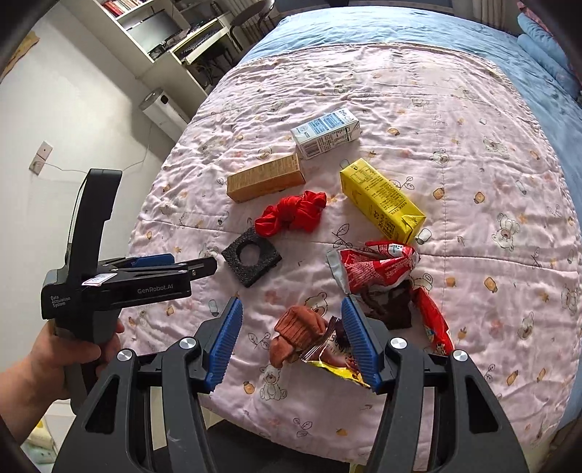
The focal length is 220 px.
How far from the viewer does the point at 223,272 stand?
337 millimetres

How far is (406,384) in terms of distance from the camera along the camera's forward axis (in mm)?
56

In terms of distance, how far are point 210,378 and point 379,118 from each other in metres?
0.448

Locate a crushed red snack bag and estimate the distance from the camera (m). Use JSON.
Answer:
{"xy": [378, 269], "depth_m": 0.227}

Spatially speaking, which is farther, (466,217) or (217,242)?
(217,242)

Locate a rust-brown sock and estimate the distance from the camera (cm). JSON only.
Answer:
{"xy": [298, 335], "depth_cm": 23.9}

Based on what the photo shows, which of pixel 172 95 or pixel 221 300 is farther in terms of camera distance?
pixel 172 95

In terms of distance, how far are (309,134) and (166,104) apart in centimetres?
137.5

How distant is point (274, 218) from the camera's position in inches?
12.27

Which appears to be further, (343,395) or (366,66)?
(366,66)

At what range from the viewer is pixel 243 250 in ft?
1.100

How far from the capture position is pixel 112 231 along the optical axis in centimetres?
111.1

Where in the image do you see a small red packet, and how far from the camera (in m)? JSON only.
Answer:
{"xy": [433, 324], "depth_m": 0.190}

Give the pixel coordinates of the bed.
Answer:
(473, 153)

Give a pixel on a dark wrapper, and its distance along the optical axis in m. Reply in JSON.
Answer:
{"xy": [393, 309], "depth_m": 0.224}

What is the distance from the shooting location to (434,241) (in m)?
0.250

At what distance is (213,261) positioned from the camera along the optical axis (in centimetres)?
21.4

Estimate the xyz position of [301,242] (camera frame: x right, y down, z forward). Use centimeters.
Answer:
(1.6, -0.3, 31.4)

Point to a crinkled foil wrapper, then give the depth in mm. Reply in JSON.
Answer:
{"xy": [327, 358], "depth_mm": 209}

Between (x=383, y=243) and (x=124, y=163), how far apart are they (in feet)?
5.134

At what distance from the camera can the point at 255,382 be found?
277 millimetres

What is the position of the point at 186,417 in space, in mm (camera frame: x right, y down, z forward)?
(-30, 50, 45)

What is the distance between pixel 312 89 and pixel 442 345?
0.557 meters
